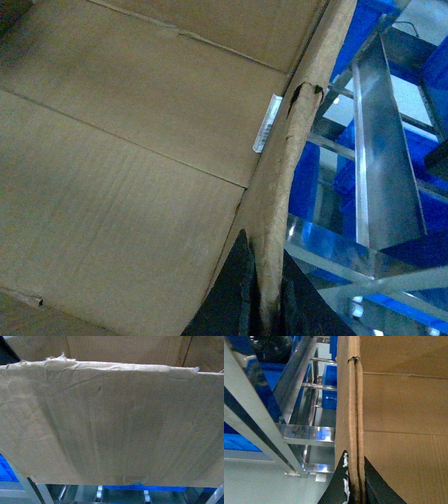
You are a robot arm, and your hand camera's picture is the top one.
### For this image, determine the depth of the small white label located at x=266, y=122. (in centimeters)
It's about 29.1 cm away.

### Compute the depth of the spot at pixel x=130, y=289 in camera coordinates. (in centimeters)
That's 22.6 cm.

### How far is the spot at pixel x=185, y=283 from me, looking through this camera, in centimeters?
23.2 cm, roughly.

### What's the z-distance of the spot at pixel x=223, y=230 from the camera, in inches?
Close to 9.7 in.

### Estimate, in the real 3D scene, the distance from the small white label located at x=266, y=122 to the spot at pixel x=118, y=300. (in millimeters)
It's about 211 mm.

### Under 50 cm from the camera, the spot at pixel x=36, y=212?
Yes.

